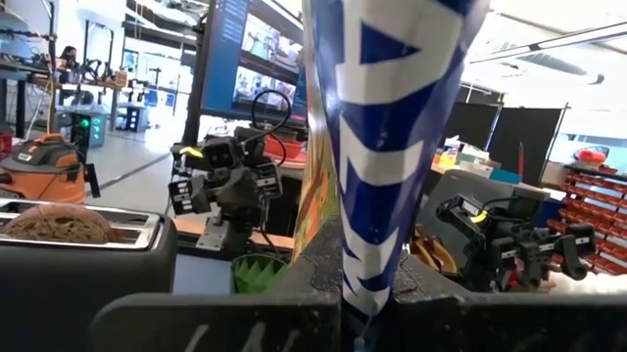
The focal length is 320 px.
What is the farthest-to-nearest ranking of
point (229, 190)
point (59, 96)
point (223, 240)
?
point (59, 96) → point (223, 240) → point (229, 190)

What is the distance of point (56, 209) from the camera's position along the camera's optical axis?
0.959 ft

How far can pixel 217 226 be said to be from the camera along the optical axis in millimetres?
766

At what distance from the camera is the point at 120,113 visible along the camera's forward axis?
449.4cm

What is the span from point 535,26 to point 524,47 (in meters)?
0.282

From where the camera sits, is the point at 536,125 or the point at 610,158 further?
the point at 610,158

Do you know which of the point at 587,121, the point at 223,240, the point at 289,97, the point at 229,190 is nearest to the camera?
the point at 229,190

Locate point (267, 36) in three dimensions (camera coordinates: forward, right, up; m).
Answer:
(1.073, -0.164, 0.484)

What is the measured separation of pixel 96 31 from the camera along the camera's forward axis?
406.3 cm

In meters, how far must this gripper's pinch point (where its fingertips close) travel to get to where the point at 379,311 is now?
0.046

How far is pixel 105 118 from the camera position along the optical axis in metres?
4.057

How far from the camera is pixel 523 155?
3.202m

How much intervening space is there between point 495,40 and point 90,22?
18.298ft

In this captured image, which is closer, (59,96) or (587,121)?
(59,96)

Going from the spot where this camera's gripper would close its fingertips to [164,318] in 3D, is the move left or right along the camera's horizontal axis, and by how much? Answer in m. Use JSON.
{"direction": "left", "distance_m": 0.026}

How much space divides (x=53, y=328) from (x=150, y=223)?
0.125m

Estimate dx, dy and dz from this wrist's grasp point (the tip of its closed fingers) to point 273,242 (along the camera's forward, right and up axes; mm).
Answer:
(661, -113, -134)

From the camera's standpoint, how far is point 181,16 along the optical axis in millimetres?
4610

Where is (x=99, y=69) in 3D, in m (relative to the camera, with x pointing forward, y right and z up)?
(4.156, -2.872, 1.447)

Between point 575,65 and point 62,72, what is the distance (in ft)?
22.287

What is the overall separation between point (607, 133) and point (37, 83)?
6.549 metres

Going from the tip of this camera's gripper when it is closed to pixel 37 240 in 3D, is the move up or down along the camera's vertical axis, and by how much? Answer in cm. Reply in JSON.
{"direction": "down", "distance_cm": 3.6}

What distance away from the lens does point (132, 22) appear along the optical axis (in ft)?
14.287

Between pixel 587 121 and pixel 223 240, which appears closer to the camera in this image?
pixel 223 240

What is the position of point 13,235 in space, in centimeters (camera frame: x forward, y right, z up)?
(27.9, -26.9, -5.0)

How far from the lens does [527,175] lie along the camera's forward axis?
309.0cm

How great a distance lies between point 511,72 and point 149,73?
18.081 ft
